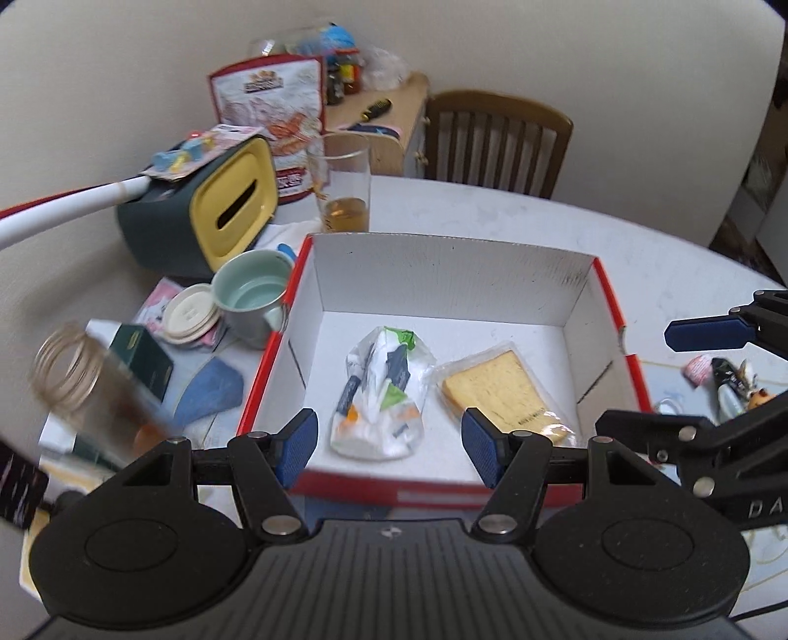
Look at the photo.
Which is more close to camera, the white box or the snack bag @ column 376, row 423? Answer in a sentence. For the white box versus the snack bag @ column 376, row 423, closer to the camera is the snack bag.
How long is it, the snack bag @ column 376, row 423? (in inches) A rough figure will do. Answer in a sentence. The longest side of the snack bag @ column 376, row 423 is approximately 5 in.
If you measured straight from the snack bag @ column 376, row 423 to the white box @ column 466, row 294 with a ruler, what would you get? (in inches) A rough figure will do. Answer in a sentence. From the snack bag @ column 376, row 423 to the white box @ column 466, row 294 it is 7 in.
